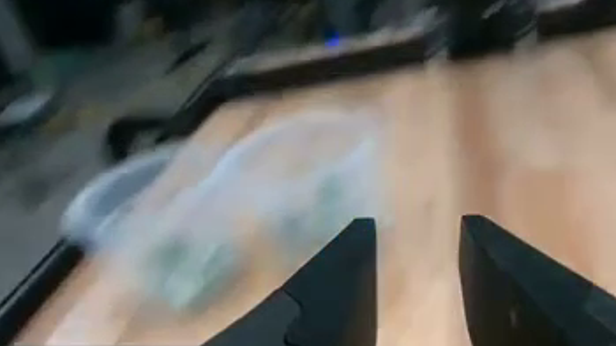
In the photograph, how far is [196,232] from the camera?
1.266 feet

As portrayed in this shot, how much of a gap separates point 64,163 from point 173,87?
2.819ft

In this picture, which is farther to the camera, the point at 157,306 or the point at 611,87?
the point at 611,87

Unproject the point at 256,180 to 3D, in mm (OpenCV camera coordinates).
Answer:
(-34, 5, 404)

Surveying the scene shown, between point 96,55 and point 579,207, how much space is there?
457.7cm

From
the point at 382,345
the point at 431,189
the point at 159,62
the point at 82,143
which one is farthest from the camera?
the point at 159,62

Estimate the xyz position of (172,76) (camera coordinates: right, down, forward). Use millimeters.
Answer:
(-931, -672, 4062)

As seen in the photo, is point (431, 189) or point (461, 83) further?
point (461, 83)

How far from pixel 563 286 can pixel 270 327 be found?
38 millimetres

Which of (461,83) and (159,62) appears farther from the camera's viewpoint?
(159,62)

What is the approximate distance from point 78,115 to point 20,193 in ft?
3.054

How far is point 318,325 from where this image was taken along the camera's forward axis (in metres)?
0.066

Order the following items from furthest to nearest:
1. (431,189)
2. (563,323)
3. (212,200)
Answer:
1. (431,189)
2. (212,200)
3. (563,323)

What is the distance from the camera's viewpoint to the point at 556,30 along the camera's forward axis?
0.653 meters

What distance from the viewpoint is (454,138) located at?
51.1 centimetres

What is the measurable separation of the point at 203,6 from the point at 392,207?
3881 mm

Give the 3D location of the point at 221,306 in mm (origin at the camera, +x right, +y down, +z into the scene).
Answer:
(-57, 89, 397)

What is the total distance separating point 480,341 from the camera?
0.295ft

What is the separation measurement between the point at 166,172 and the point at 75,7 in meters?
4.390

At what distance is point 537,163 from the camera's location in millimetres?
434

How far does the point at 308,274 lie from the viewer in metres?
0.081

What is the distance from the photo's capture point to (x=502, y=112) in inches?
20.83

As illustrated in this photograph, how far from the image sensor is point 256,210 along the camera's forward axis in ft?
1.231
